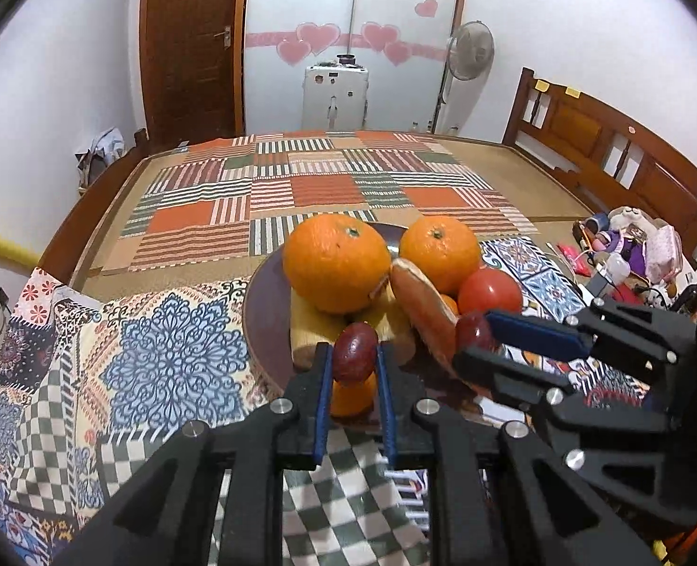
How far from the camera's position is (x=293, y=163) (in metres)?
0.868

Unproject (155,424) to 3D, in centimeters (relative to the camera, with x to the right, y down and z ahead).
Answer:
(-13.1, 9.6, 14.7)

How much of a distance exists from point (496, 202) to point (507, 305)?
78.5cm

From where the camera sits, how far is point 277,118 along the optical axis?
1.737 metres

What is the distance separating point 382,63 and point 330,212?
1659 millimetres

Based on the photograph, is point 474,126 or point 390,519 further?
point 474,126

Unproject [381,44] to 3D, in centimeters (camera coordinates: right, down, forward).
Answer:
(21.0, -163.0, 148.6)

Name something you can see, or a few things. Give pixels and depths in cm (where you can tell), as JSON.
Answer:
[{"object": "headboard", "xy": [607, 148]}, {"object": "small dark red fruit", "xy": [355, 358], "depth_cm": 11.3}, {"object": "striped patchwork cover", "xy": [308, 194], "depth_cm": 72.7}, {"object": "red tomato", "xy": [490, 293], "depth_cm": 17.5}, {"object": "dark brown plate", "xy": [261, 313], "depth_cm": 20.1}]

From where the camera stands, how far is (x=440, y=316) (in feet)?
0.496

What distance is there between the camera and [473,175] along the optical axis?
947 millimetres

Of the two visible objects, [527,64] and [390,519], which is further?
[527,64]

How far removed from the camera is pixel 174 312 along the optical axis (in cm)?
21.8

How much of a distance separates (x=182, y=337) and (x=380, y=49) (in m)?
2.130

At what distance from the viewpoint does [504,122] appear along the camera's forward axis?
1400 mm

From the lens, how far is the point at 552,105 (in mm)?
1001

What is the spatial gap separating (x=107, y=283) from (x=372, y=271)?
0.609 m

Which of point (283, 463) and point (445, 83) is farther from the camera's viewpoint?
point (445, 83)

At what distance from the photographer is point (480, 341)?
0.387 feet
